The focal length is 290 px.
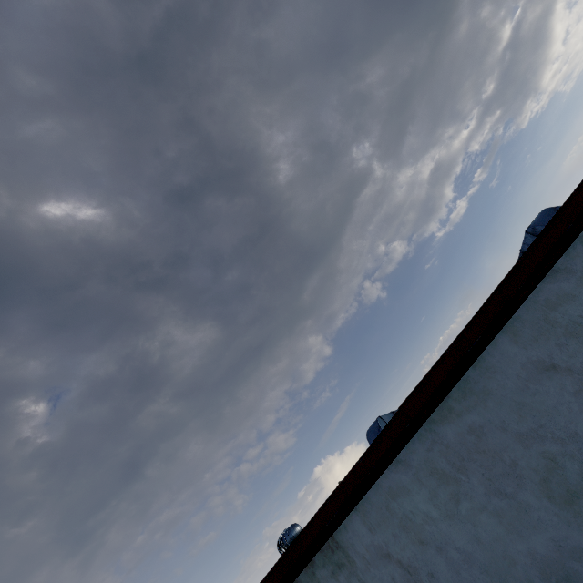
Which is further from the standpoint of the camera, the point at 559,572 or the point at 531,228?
the point at 531,228

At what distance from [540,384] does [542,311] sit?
2.28 ft

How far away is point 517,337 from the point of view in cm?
287

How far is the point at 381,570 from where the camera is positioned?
3025 mm

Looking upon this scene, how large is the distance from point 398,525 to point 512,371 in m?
1.96

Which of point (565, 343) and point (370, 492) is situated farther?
point (370, 492)

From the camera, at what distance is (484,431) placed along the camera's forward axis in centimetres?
284

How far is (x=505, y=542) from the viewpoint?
258cm

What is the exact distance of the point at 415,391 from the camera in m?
3.16

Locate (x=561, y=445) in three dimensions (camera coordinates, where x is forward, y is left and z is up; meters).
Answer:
(2.53, -2.35, -1.34)

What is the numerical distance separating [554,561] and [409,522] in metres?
1.13

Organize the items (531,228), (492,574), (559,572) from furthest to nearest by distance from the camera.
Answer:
(531,228), (492,574), (559,572)

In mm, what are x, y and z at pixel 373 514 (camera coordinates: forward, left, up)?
(3186, -891, -2434)

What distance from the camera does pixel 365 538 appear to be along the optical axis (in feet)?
10.4

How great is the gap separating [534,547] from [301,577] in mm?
2474

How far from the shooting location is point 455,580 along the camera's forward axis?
8.86 ft

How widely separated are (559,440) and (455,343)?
3.63 ft

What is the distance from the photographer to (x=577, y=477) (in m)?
2.44

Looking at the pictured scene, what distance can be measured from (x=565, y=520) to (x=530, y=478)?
0.33 m

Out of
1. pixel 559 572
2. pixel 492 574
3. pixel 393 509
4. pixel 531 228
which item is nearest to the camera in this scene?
pixel 559 572

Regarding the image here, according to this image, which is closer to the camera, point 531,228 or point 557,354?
point 557,354

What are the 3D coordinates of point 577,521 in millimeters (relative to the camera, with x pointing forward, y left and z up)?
(2383, -2342, -1880)

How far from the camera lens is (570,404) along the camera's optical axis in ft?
8.41
